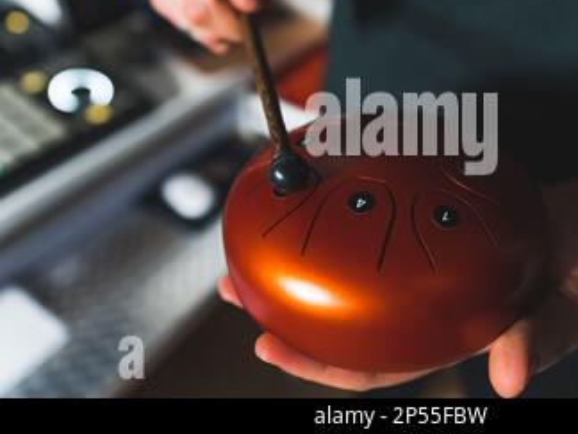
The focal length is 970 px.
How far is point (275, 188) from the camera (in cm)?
47.4
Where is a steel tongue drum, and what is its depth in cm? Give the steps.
Location: (377, 250)
Edges: (227, 208), (530, 290)
Apparent size = sqrt((530 - 227)^2 + (290 - 208)^2) = 314 px
True size: about 15.0 cm
Depth = focal length * true size / apparent size = 970 * 15.0 / 314 = 46.3 cm
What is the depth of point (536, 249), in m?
0.48
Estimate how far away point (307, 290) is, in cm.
45.3
